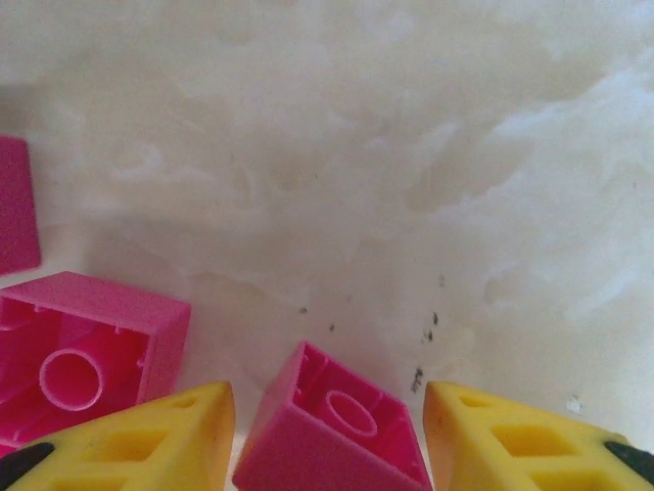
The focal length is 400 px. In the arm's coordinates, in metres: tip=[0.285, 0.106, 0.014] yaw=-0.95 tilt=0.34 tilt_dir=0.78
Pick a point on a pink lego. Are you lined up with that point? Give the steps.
Pink lego: pixel (328, 432)
Going straight down, the gripper lands at: (329, 401)
Gap right in the image: about 0.001 m
Gap up in the image: about 0.003 m
Image right, in the arm's axes = (cos(yaw), sin(yaw)) = (cos(-0.95), sin(-0.95)) = (0.582, -0.813)
Image up, in the arm's axes = (-sin(yaw), cos(yaw)) = (0.813, 0.582)
Move = gap right * image right + gap up * image up = 0.001 * (0.582, -0.813) + 0.003 * (0.813, 0.582) = (0.003, 0.001) m
New position = tip + move = (0.285, 0.106) + (0.003, 0.001) = (0.288, 0.107) m
Distance to move = sqrt(0.003^2 + 0.001^2) = 0.003 m
Lined up (within 0.02 m)? 0.003 < 0.02, so yes
